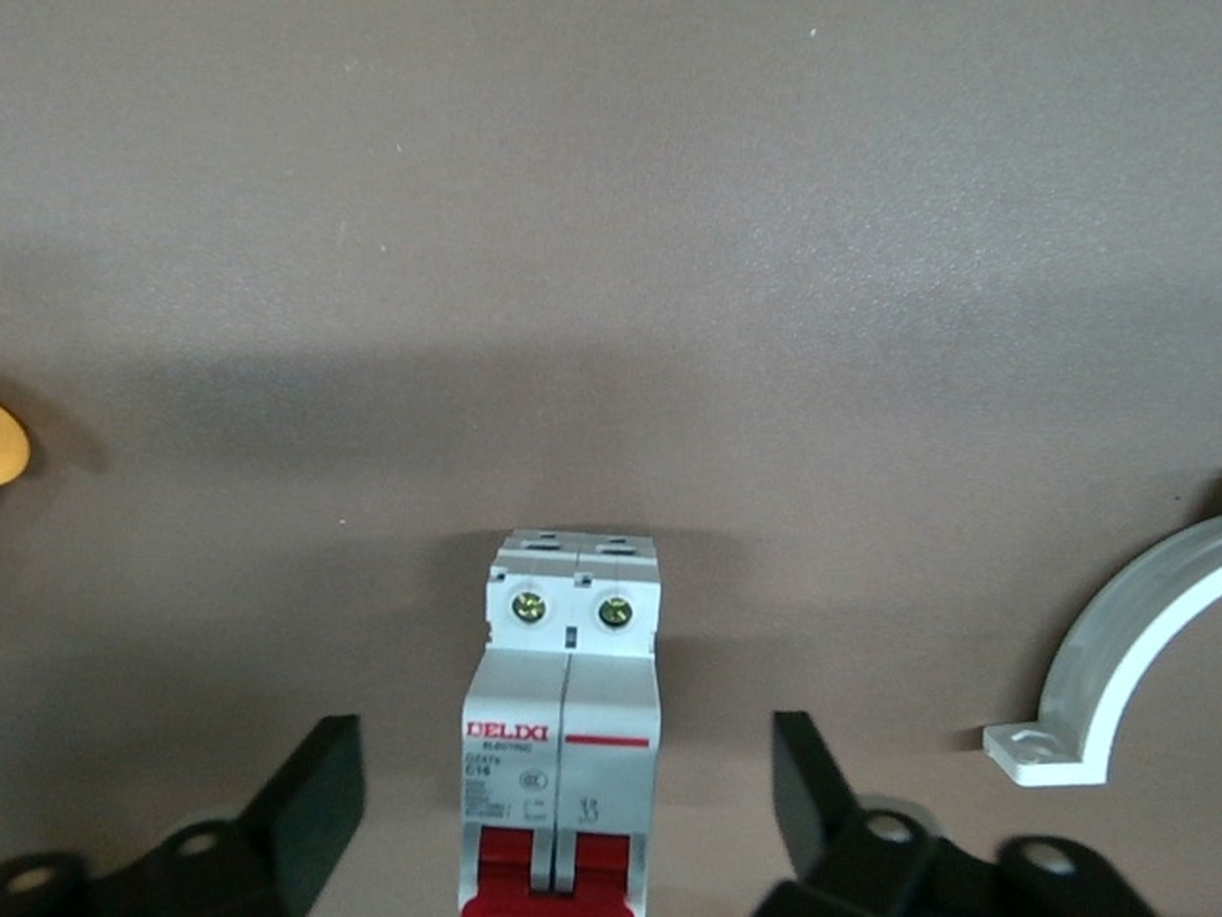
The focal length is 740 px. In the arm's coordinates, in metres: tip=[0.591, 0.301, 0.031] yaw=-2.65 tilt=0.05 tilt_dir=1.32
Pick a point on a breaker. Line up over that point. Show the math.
Breaker: at (566, 736)
Where the gripper would land: (566, 730)
Error right in the image ≈ 0.004 m
Error up in the image ≈ 0.015 m
Image right, in the arm's axes = (cos(yaw), sin(yaw)) = (cos(-2.65), sin(-2.65)) = (-0.882, -0.472)
Image up, in the arm's axes = (-sin(yaw), cos(yaw)) = (0.472, -0.882)
Move = error right * image right + error up * image up = 0.004 * (-0.882, -0.472) + 0.015 * (0.472, -0.882) = (0.004, -0.015) m
Target = tip + move = (0.591, 0.301) + (0.004, -0.015) = (0.595, 0.286) m
Length of the move = sqrt(0.004^2 + (-0.015)^2) = 0.016 m
Lined up before the move (within 0.02 m)? 0.016 < 0.02, so yes
